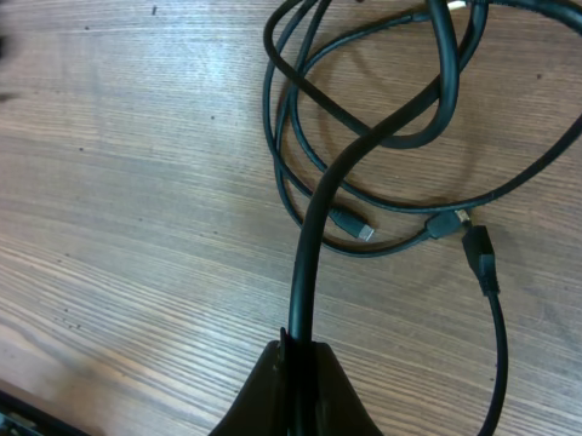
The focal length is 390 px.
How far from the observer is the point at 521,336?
0.857ft

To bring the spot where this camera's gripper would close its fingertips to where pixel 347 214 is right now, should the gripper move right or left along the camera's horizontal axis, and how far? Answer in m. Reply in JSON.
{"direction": "right", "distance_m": 0.039}

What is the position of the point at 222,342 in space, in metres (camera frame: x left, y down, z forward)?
(0.063, 0.115, 0.365)

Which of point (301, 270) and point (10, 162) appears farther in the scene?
point (10, 162)

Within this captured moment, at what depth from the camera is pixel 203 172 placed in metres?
0.33

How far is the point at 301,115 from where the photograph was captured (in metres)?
0.29

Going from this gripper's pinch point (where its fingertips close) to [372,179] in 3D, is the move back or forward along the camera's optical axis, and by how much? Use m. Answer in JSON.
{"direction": "forward", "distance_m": 0.183}

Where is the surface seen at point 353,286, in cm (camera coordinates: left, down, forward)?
(-4.8, 5.3, 30.2)

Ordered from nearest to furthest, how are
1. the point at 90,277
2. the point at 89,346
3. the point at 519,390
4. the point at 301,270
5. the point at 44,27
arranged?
1. the point at 301,270
2. the point at 519,390
3. the point at 44,27
4. the point at 90,277
5. the point at 89,346

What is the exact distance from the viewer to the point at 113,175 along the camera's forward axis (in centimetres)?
37.2

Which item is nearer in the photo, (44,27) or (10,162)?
(44,27)

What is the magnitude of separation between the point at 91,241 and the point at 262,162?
0.704 feet

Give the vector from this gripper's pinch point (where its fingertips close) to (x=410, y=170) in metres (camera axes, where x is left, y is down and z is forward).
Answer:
(-0.080, -0.067, 0.171)

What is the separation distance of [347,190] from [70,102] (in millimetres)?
278

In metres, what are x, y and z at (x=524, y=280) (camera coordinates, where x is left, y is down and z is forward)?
(-0.153, 0.041, 0.253)

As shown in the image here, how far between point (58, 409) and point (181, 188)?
14.28 inches

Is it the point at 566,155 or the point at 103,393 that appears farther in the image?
the point at 103,393

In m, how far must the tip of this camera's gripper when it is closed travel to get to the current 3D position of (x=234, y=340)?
0.28

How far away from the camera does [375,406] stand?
0.32m

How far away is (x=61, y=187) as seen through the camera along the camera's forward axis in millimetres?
403

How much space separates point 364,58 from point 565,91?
0.12m

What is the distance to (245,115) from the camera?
0.30m

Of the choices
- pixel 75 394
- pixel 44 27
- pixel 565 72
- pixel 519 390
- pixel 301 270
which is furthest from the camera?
pixel 75 394

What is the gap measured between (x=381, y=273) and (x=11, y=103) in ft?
1.32

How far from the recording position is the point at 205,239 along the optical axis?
346 millimetres

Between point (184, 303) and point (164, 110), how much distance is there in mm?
176

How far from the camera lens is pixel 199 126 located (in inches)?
12.74
